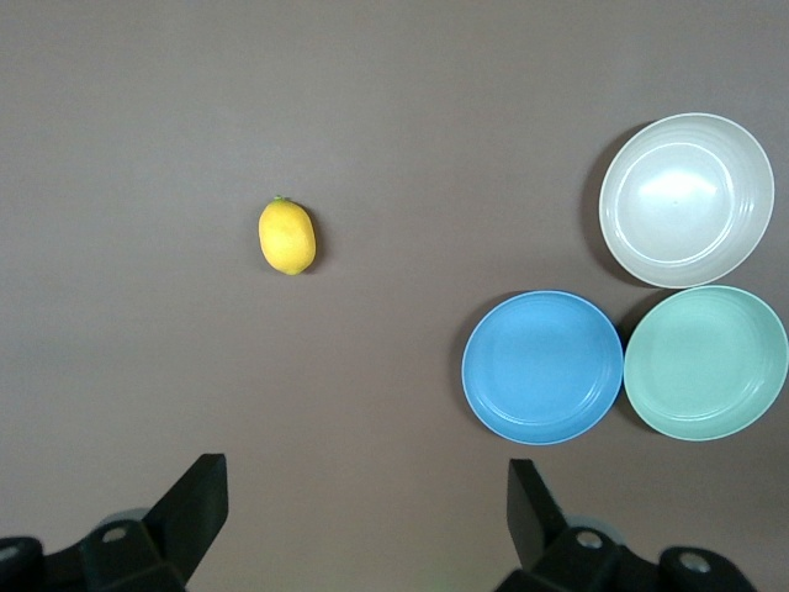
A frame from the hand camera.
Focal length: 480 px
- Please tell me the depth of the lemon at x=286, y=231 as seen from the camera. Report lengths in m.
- 0.535 m.
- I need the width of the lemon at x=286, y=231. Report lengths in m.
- 0.060 m.
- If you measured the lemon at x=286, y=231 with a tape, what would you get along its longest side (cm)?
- 8.5 cm.
